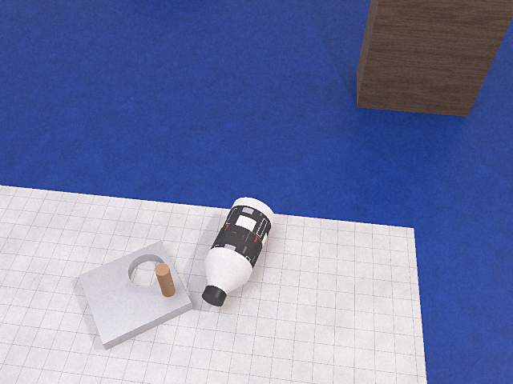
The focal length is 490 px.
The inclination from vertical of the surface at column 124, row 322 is 90 deg.
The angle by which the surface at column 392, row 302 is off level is 0 deg.
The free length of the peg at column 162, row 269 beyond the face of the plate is 5.9 cm.
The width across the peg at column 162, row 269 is 1.8 cm.
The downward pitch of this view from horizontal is 51 deg.
